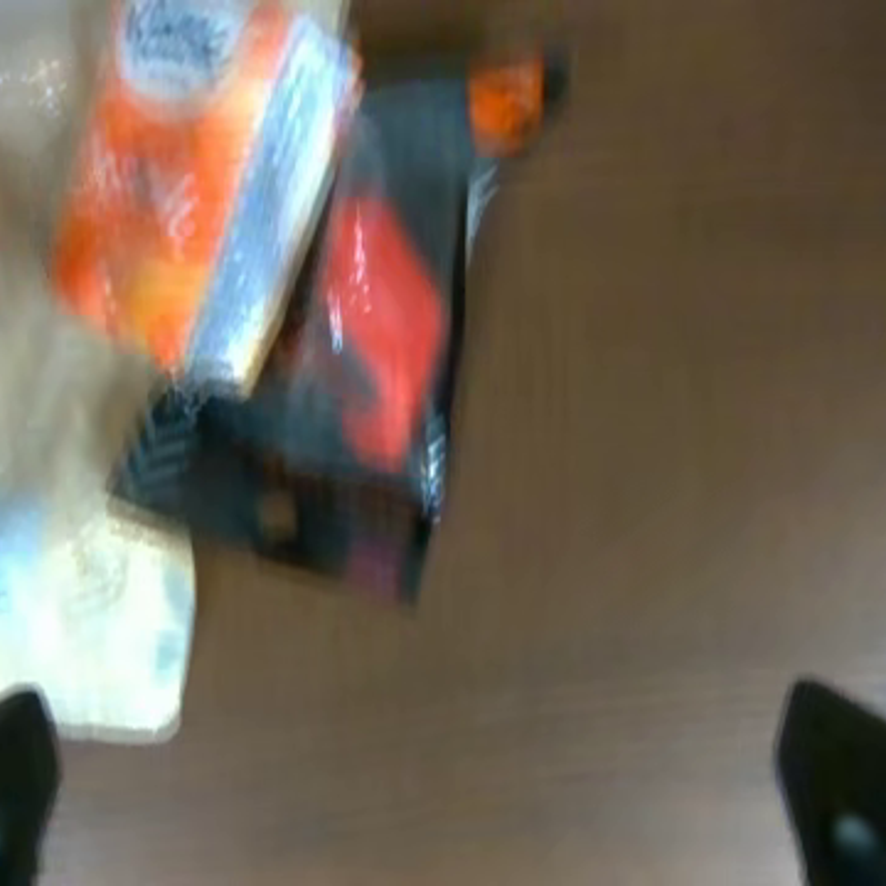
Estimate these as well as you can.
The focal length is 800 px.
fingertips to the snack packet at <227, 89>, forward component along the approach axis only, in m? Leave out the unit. 0.100
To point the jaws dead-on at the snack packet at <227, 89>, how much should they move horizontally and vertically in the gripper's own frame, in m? left by 0.038; up by 0.066
